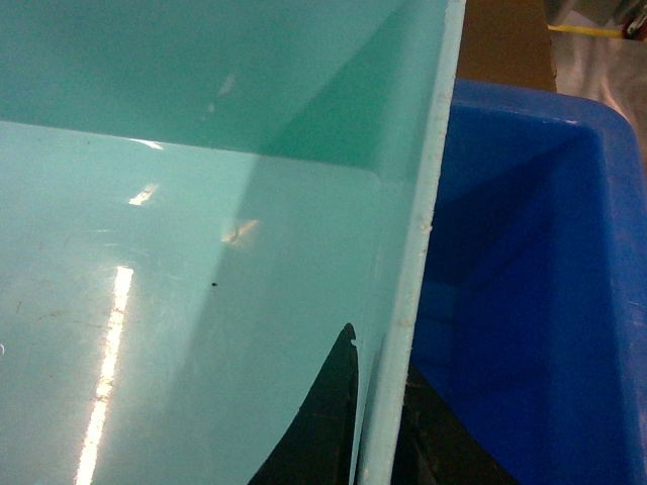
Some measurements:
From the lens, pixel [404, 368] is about 7 cm away.
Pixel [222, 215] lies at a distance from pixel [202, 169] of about 3 cm.
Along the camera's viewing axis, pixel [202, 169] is 19 cm out.
